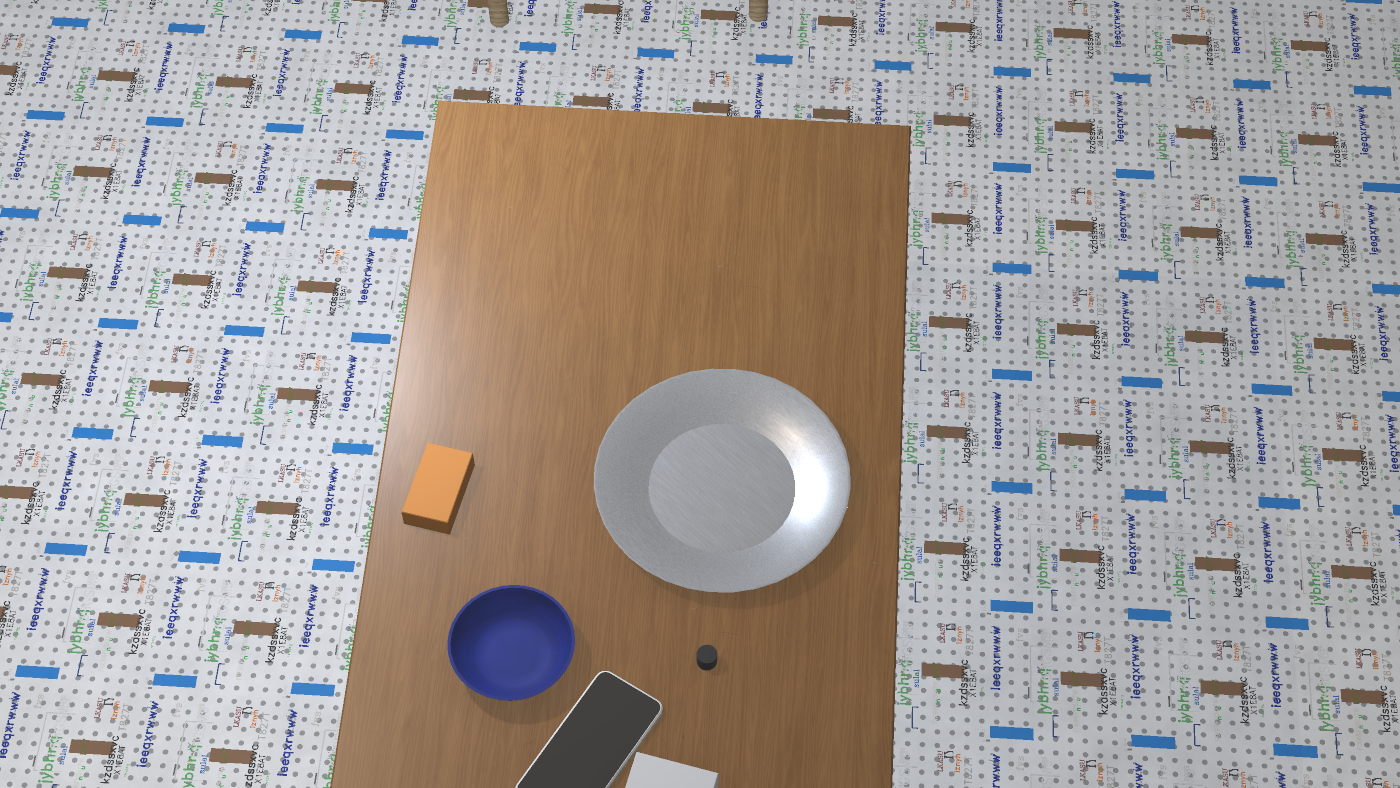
The camera sees the bowl located at (511, 642) at a depth of 2.29 m.
Point (226, 132) lies at roughly 3.43 m from the camera.
The offset in depth of point (178, 370) relative to the cap located at (706, 657) is 0.95 m.
Between the block located at (438, 488) and point (908, 487), the greater distance from the camera belongs to point (908, 487).
As for the plate located at (722, 480) and point (910, 548), the farther away is point (910, 548).
